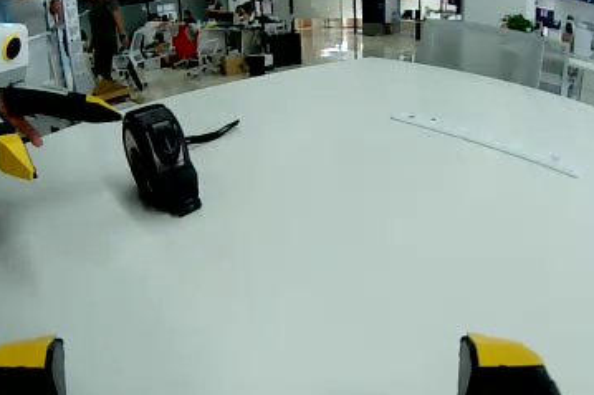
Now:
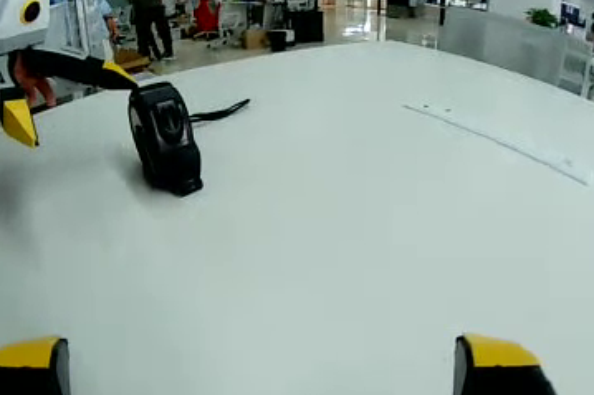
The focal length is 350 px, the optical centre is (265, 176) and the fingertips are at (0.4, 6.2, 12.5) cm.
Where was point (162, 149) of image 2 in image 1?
[160, 170]
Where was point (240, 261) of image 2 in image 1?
[245, 275]
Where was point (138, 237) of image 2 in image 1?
[135, 257]
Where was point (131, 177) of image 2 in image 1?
[127, 200]
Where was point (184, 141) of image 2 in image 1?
[181, 161]
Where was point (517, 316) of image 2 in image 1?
[516, 314]
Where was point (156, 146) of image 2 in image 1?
[153, 167]
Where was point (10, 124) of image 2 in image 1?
[5, 159]
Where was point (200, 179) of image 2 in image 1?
[198, 198]
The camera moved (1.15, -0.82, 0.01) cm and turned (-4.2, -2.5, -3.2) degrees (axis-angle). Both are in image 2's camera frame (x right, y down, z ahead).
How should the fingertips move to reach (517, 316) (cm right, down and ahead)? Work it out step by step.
Same point in image 1: (516, 314)
Lens distortion: too large to triangulate
Depth ≈ 16.9 cm
Right of the camera ≈ 16.2 cm
Down from the camera ≈ 9.0 cm
Offset = (right, down, depth) - fingertips = (16.2, 9.0, 16.9) - (0.4, 6.2, 12.5) = (15.8, 2.8, 4.4) cm
Between the fingers? no
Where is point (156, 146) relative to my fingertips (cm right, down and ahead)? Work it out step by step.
Same point in image 1: (153, 167)
Lens distortion: small
With the camera's turn undone = (153, 167) rotated by (4.2, 2.5, 3.2) degrees = (170, 136)
Shift in x = 170 - 156 = 14 px
Pixels from centre = 170 - 265 = -95 px
Depth = (focal length * move right - pixels from centre * move ahead) / shift = (350 * 1.15 - (-95) * 0.01) / 14 = (402.5 - (-0.95)) / 14 = 403.45 / 14 = 28.8 cm
Right of the camera ≈ -9.3 cm
Down from the camera ≈ -2.6 cm
Offset = (right, down, depth) - fingertips = (-9.3, -2.6, 28.8) - (0.4, 6.2, 12.5) = (-9.7, -8.8, 16.3) cm
Between the fingers? no
